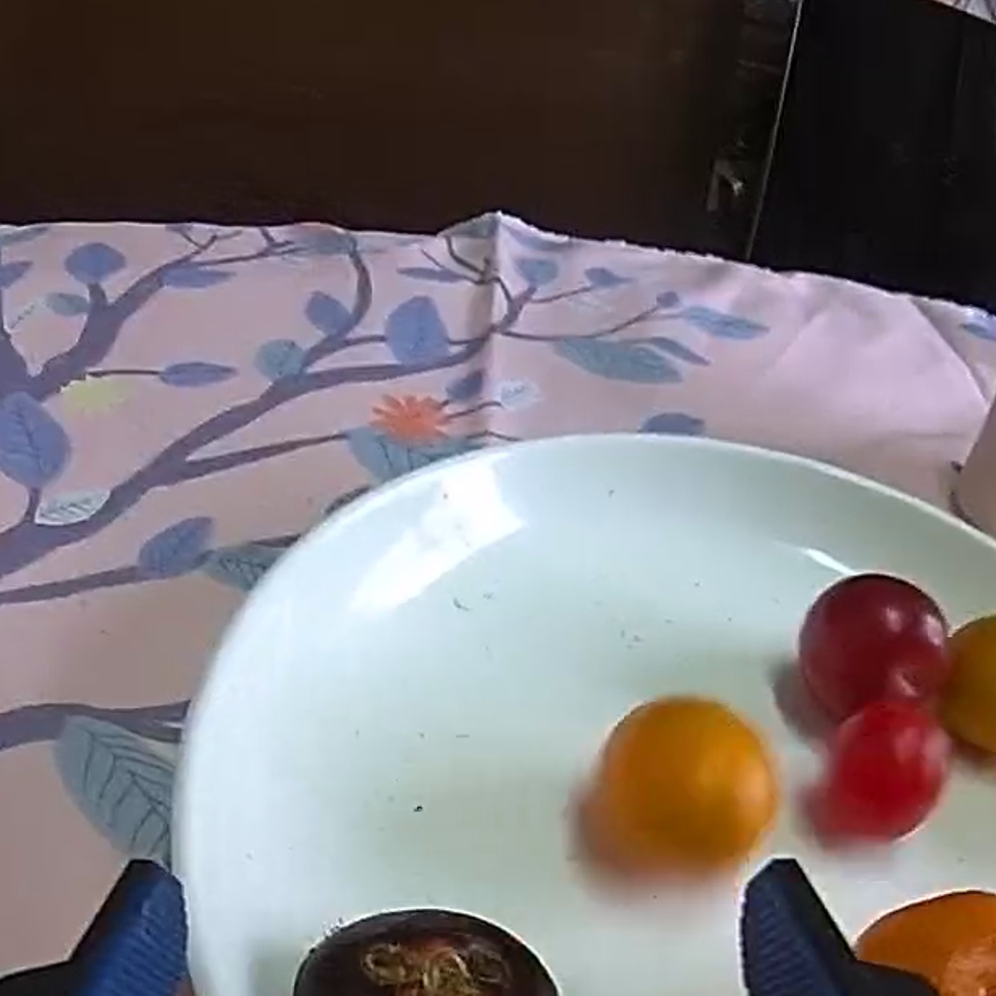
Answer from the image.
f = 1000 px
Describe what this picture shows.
A gripper with blue-padded jaws is over a pale plate holding round red, orange and dark fruit-like items, set on a pink cloth printed with branches and leaves.
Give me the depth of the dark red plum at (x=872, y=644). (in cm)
22.3 cm
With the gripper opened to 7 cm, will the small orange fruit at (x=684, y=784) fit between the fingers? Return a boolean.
true
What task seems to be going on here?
Picking up fruit-like items from a plate
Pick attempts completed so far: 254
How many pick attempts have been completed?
254 pick attempts
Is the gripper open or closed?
The gripper is open, with its two jaws spread apart.
